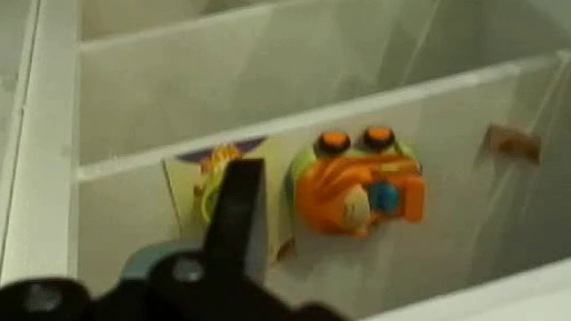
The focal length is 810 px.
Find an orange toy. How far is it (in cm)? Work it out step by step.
Position in the image: (358, 186)
Edges: (289, 189), (423, 175)
Size in the image = sqrt((423 - 289)^2 + (189 - 175)^2) = 135 px
Physical size ≈ 12.5 cm
Depth = focal length * physical size / size in the image = 810 * 12.5 / 135 = 75.0 cm
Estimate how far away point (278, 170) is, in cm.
75.3
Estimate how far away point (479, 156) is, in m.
0.82
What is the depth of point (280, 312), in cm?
10.0
